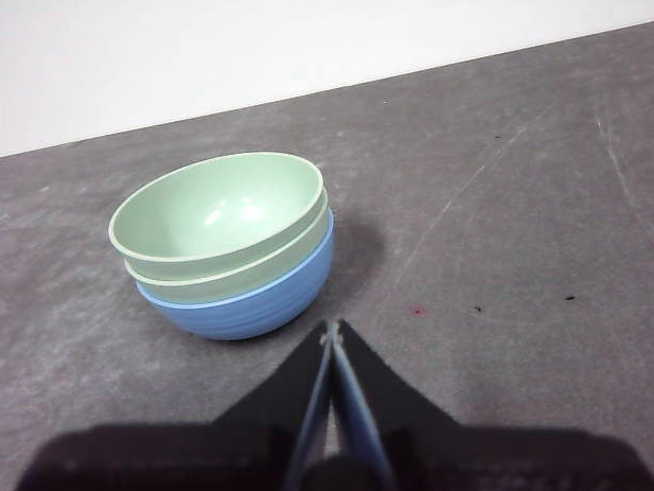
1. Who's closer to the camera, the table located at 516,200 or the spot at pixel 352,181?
The table located at 516,200.
